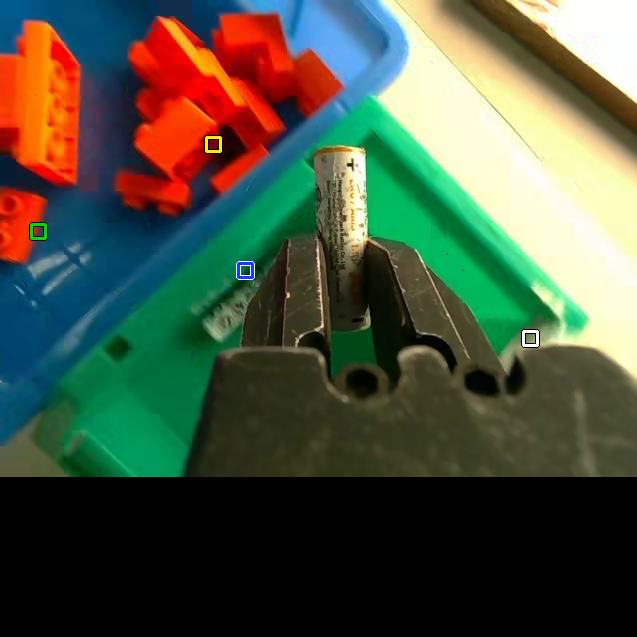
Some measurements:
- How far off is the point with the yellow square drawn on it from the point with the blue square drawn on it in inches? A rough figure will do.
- About 3 inches
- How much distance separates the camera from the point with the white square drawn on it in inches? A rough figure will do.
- About 6 inches
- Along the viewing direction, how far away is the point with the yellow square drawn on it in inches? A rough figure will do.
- About 7 inches
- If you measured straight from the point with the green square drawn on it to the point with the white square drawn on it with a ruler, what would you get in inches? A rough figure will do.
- About 8 inches
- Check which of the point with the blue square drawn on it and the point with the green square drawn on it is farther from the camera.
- The point with the green square drawn on it
